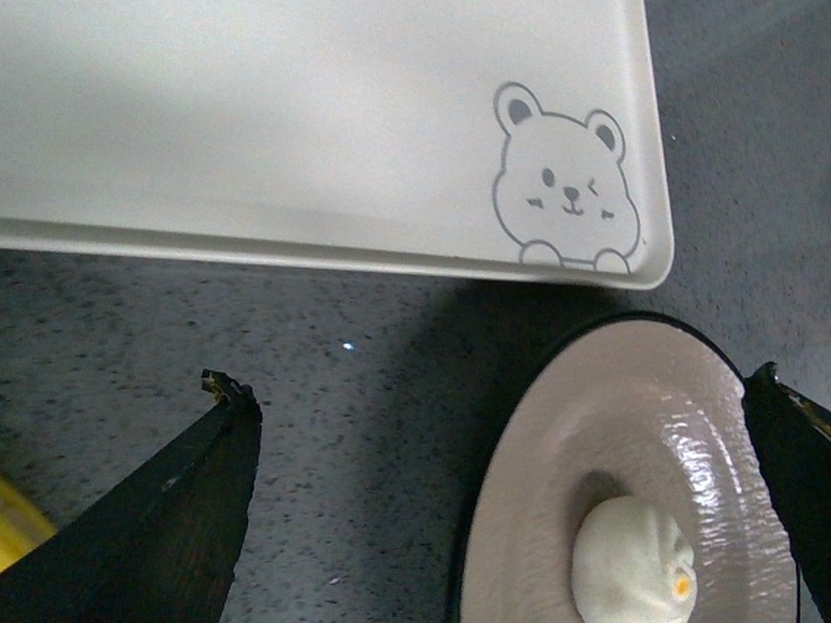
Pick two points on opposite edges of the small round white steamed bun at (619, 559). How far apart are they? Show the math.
Real size ≈ 4.7 cm
Edges: (573, 559), (693, 559)
Size in the image = 693 − 573 = 120 px
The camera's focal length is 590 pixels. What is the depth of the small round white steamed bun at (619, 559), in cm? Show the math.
Depth = focal length × real size ÷ size in the image = 590 × 4.7 ÷ 120 = 23.1 cm
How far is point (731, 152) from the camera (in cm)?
42.4
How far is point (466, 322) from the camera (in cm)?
25.6
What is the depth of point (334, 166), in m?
0.231
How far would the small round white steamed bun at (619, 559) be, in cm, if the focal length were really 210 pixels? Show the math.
Depth = focal length × real size ÷ size in the image = 210 × 4.7 ÷ 120 = 8.2 cm
